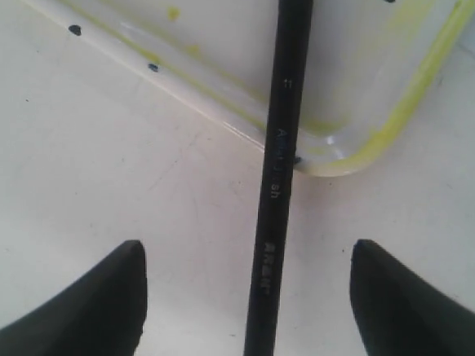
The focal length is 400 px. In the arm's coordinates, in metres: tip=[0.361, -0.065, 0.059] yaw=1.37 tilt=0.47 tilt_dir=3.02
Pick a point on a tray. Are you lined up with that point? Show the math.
Tray: pixel (198, 39)
Going straight down, the gripper lands at: (250, 259)
Gap right in the image ≈ -0.023 m
Gap up in the image ≈ 0.089 m
Image right, in the arm's axes = (cos(yaw), sin(yaw)) = (cos(1.37), sin(1.37)) = (0.199, 0.980)
Image up, in the arm's axes = (-sin(yaw), cos(yaw)) = (-0.980, 0.199)
Move = gap right * image right + gap up * image up = -0.023 * (0.199, 0.980) + 0.089 * (-0.980, 0.199) = (-0.092, -0.005) m
Goal = tip + move = (0.361, -0.065) + (-0.092, -0.005) = (0.269, -0.070) m
Distance to move = sqrt((-0.092)^2 + (-0.005)^2) = 0.092 m
Lined up (within 0.02 m)? 0.092 >= 0.02, so no
